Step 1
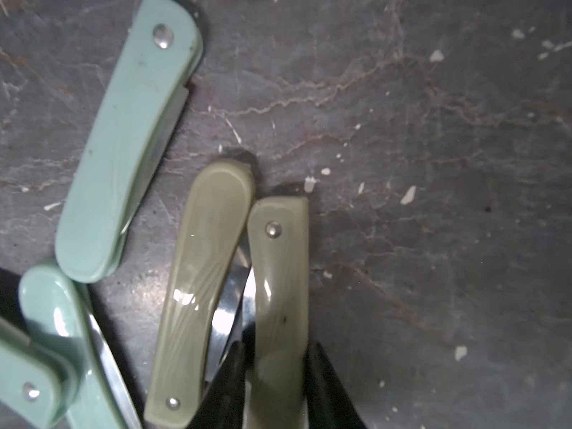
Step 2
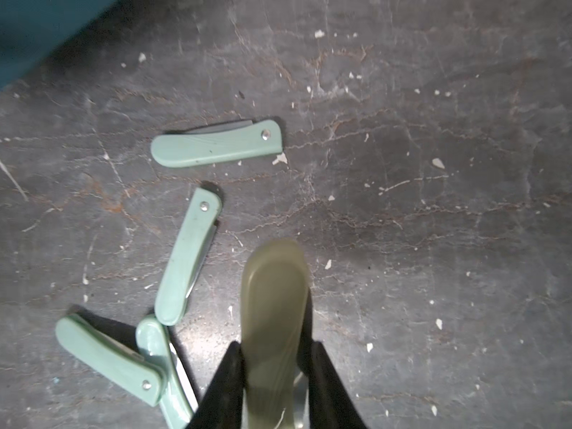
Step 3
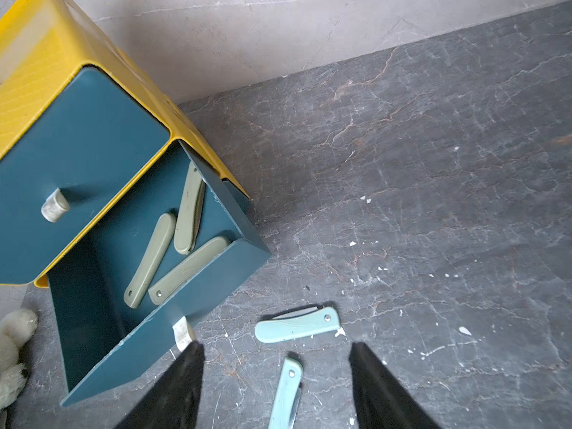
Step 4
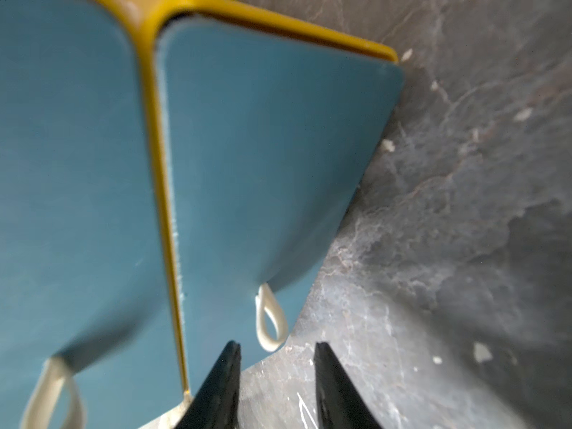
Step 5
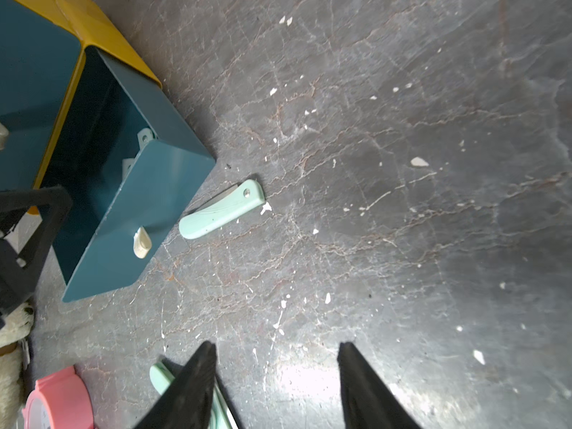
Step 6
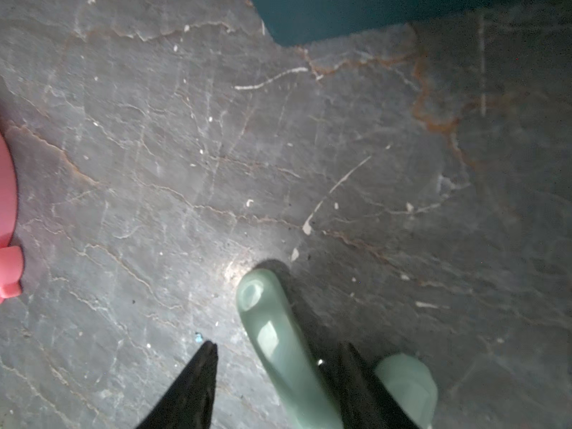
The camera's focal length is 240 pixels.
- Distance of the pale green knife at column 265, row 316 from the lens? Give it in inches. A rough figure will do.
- I'd say 4 inches.
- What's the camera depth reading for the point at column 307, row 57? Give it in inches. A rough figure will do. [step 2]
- Depth: 7 inches.
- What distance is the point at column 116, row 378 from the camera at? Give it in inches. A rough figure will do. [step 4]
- It's roughly 4 inches from the lens.
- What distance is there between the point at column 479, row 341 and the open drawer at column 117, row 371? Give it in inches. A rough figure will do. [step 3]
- Around 12 inches.
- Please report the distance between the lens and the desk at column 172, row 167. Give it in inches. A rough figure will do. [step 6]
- 5 inches from the camera.
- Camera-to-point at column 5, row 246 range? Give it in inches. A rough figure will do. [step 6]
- 6 inches.
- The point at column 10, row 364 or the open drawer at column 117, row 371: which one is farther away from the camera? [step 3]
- Farther: the point at column 10, row 364
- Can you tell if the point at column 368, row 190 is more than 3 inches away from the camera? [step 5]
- Yes.
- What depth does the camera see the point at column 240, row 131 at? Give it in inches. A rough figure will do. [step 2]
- The camera is 7 inches from the point at column 240, row 131.
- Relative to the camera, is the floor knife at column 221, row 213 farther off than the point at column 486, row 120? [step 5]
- Yes.
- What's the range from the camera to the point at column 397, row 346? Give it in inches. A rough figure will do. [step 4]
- The depth is 4 inches.
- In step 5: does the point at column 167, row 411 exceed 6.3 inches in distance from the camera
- No.
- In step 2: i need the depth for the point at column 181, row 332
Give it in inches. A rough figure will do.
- The depth is 7 inches.
